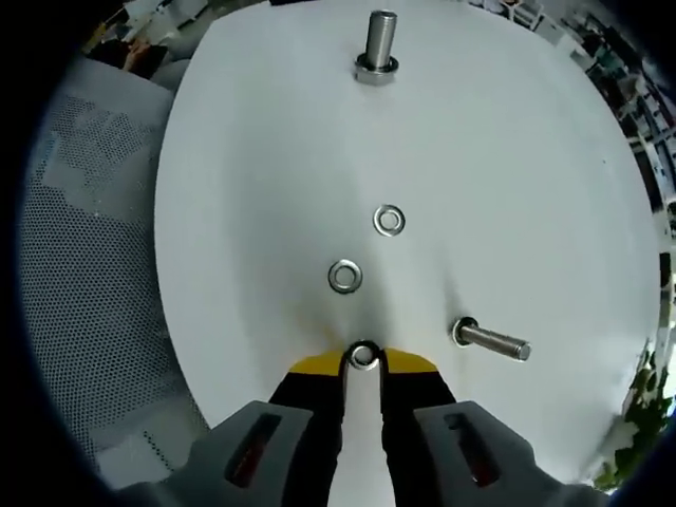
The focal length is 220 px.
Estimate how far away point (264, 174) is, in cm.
13.3
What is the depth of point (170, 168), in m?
0.13
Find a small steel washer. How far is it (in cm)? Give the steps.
Location: (388, 210)
Edges: (373, 220), (405, 220)
Apparent size = 405 − 373 = 32 px
Physical size ≈ 1.9 cm
Distance from the camera = focal length × physical size ÷ apparent size = 220 × 1.9 ÷ 32 = 13.1 cm
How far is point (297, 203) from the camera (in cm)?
13.1
